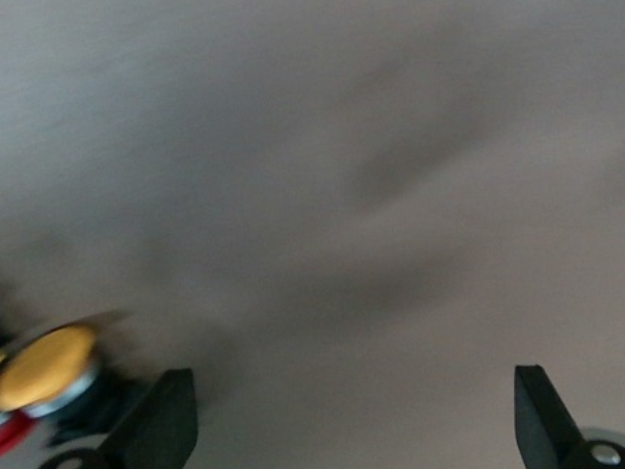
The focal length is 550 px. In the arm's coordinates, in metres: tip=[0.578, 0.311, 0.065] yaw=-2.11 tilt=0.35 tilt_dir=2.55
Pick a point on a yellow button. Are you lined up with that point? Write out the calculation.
Yellow button: pixel (55, 360)
Going straight down, the gripper lands at: (366, 248)
Gap right in the picture ≈ -0.129 m
Gap up in the picture ≈ -0.040 m
Picture right, in the arm's axes = (cos(yaw), sin(yaw)) = (cos(-2.11), sin(-2.11)) = (-0.513, -0.858)
Picture up, in the arm's axes = (-sin(yaw), cos(yaw)) = (0.858, -0.513)
Move = gap right × picture right + gap up × picture up = -0.129 × (-0.513, -0.858) + (-0.040) × (0.858, -0.513) = (0.032, 0.131) m
Goal = tip + move = (0.578, 0.311) + (0.032, 0.131) = (0.610, 0.442) m
Length of the move = √(0.032² + 0.131²) = 0.135 m
Lined up (within 0.02 m)? 0.135 ≥ 0.02, so no
